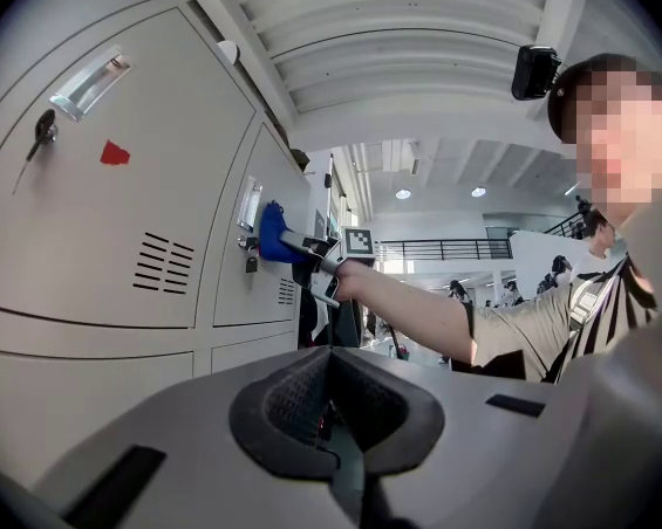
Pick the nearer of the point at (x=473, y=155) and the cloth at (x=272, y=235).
Checking the point at (x=473, y=155) against the cloth at (x=272, y=235), the one with less depth is the cloth at (x=272, y=235).
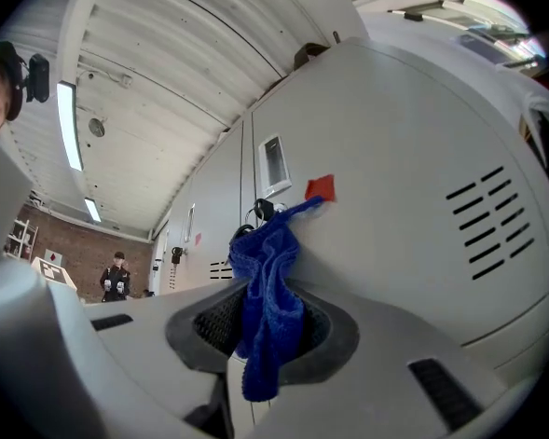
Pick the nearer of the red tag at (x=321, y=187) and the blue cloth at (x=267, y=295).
Checking the red tag at (x=321, y=187) against the blue cloth at (x=267, y=295), the one with less depth is the blue cloth.
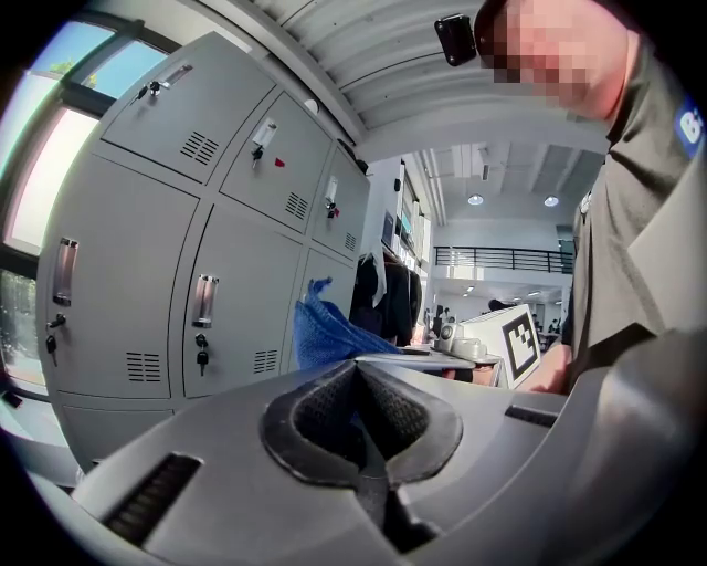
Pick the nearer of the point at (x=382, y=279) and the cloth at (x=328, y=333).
Checking the point at (x=382, y=279) against the cloth at (x=328, y=333), the one with less depth is the cloth at (x=328, y=333).
